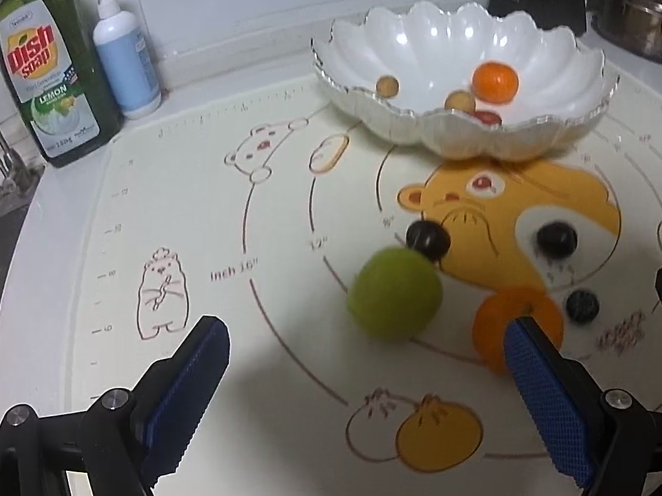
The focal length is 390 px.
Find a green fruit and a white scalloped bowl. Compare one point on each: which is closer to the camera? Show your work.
Green fruit: pixel (395, 302), depth ~ 17.6 cm
White scalloped bowl: pixel (578, 65), depth ~ 33.7 cm
Comparison: 17.6 < 33.7
Closer: green fruit
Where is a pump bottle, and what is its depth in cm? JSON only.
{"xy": [123, 52], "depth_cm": 34.8}
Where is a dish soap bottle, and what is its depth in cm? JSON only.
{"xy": [47, 71], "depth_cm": 28.2}
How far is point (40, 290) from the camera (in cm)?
23.2
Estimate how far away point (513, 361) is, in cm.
10.4
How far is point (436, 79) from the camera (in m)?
0.403
